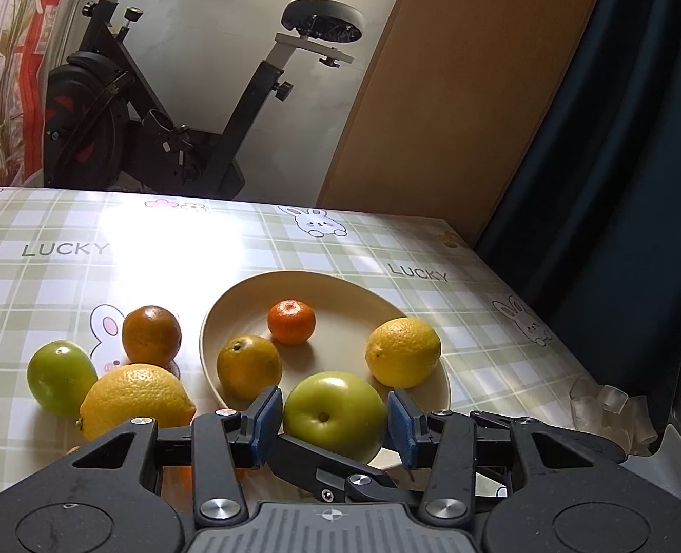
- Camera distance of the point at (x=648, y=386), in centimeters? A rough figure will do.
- Somewhere near 39 cm.
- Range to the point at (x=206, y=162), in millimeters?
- It's about 1001 mm away.
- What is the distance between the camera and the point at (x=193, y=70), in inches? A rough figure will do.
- Around 44 in.
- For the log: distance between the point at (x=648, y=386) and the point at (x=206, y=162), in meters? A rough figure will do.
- ~1.12 m
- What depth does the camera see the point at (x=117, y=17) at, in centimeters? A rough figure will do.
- I'd say 78 cm.
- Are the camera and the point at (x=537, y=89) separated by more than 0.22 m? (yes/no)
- Yes.
